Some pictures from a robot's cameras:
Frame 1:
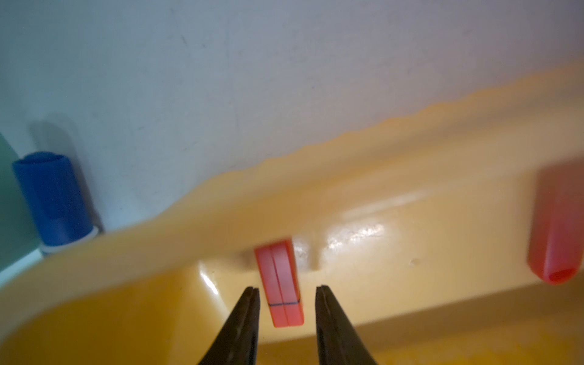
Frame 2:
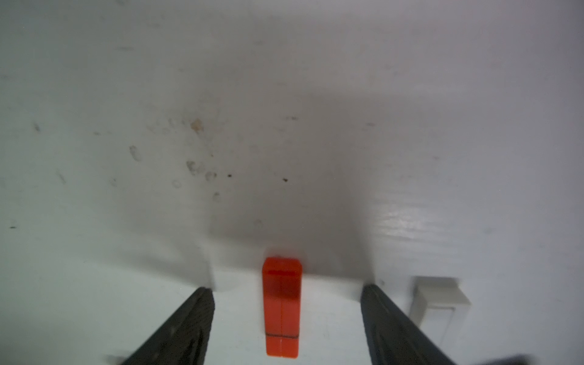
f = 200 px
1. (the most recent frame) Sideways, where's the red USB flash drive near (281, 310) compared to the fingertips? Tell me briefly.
Around 0.4 cm left.
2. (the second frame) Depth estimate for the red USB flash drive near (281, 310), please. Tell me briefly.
About 9.2 cm from the camera.
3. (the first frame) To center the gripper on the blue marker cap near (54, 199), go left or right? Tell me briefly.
Should be left.
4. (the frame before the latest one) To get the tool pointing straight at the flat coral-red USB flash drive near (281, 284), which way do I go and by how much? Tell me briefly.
Approximately 0.4 cm left and 0.1 cm up.
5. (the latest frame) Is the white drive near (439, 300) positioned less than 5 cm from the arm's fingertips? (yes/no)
No
